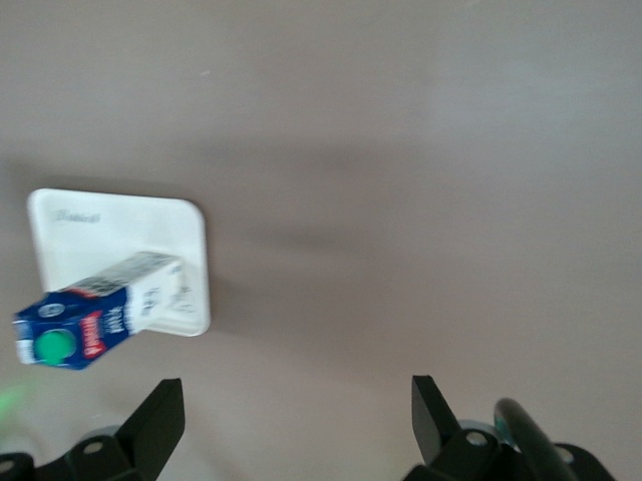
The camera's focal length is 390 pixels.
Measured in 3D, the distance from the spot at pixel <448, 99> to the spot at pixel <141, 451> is 0.441 m.
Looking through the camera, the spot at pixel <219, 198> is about 0.547 m away.
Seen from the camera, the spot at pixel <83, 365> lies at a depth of 0.436 m.
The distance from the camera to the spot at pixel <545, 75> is 0.409 m.
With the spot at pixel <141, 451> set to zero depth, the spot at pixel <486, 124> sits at 0.322 m.
